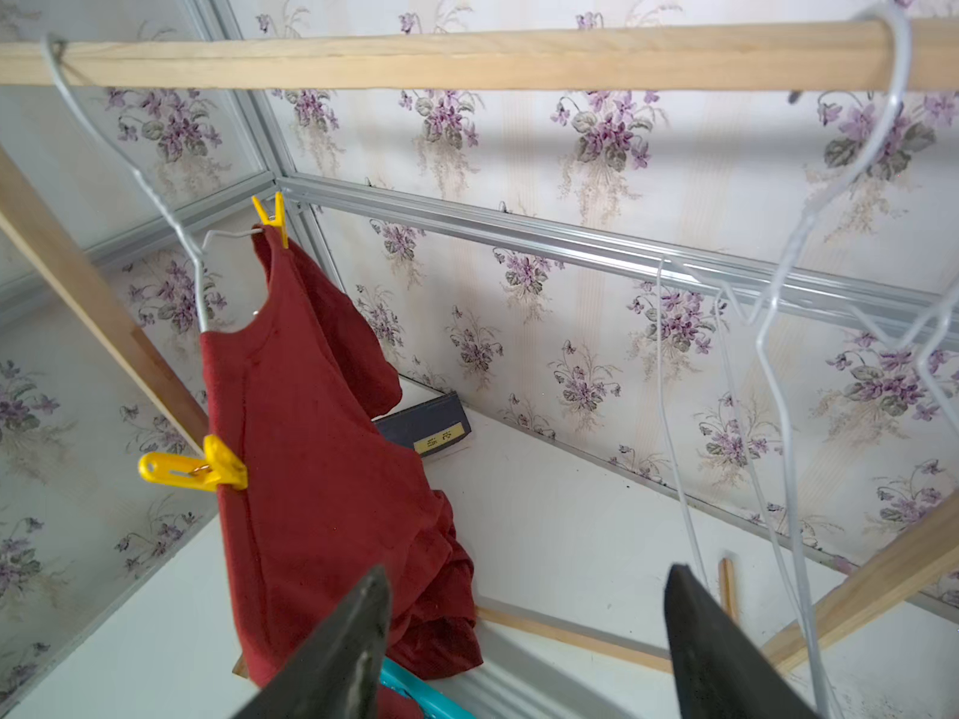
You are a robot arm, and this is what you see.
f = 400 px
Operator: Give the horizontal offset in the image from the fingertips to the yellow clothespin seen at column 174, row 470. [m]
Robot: left: 0.164
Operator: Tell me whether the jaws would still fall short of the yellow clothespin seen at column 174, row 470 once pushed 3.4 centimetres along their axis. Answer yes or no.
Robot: Yes.
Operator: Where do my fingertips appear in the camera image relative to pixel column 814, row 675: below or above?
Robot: Above.
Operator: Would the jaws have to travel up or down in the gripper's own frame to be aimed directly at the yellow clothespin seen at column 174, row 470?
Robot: down
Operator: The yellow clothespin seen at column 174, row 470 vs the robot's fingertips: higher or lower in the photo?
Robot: Higher.
